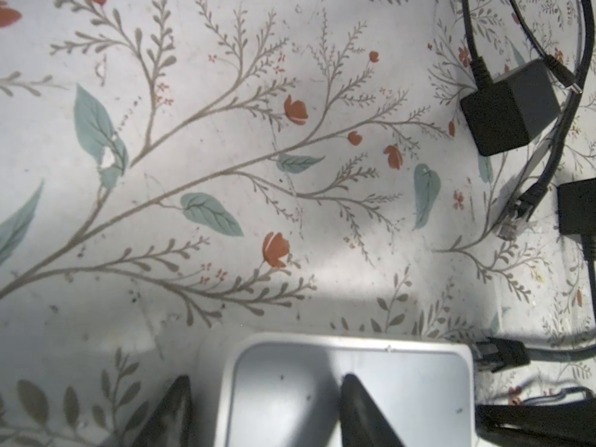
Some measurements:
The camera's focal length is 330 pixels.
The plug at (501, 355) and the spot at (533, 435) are 3 centimeters apart.
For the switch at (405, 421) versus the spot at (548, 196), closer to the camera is the switch at (405, 421).
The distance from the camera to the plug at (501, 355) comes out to 17 centimeters.
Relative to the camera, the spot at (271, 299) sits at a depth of 12 centimeters.
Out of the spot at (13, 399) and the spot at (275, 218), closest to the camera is the spot at (13, 399).
